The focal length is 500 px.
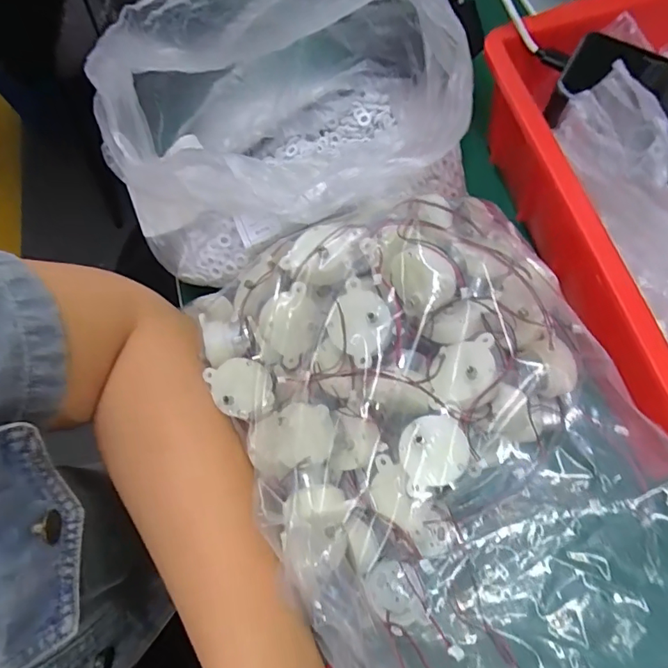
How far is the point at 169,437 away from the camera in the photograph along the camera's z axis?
0.273m

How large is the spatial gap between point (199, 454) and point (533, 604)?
177 mm

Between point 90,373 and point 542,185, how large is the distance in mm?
292

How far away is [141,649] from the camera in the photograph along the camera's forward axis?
308mm

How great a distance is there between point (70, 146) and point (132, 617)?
5.190 ft

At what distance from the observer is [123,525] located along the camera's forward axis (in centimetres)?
32.2

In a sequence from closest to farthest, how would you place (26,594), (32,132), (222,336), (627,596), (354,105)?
(627,596) < (26,594) < (222,336) < (354,105) < (32,132)

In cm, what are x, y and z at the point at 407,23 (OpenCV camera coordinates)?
(4.6, -18.7, 31.0)

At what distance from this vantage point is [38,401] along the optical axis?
9.65 inches

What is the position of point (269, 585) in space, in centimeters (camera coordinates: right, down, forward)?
(-3.1, 12.5, 24.3)

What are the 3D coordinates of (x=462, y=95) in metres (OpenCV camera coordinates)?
(0.059, -0.107, 0.229)

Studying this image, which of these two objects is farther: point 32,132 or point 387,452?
point 32,132

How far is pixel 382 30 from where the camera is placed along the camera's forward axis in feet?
1.051

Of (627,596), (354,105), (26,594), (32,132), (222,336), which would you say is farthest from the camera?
(32,132)

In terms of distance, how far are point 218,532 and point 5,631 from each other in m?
0.095

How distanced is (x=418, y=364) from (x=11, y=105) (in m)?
1.655

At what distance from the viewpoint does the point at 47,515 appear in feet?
0.788

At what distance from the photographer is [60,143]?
5.045 ft

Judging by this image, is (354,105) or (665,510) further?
(354,105)

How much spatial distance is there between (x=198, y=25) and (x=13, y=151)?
5.699 feet

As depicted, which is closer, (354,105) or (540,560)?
(540,560)

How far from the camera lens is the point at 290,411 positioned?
9.94 inches

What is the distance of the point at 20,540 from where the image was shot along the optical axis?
9.05 inches
